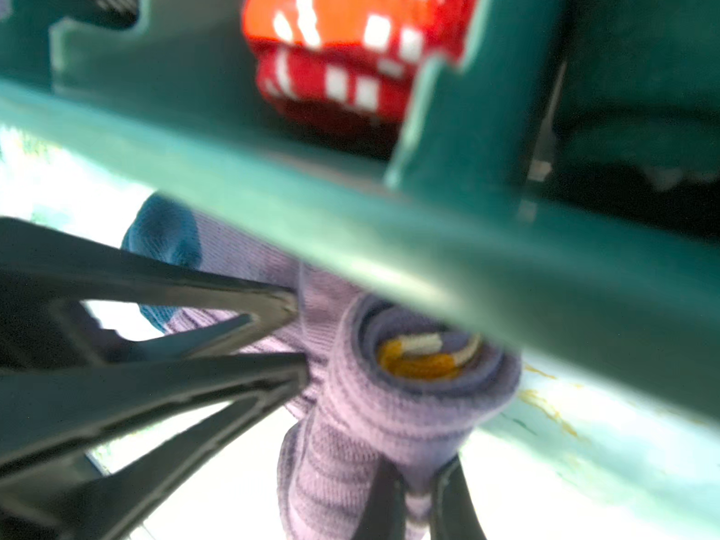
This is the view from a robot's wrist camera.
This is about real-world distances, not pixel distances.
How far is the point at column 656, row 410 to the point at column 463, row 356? 5.6 cm.
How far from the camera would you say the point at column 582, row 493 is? 8.8 cm.
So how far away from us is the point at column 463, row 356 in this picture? 7.9 cm.
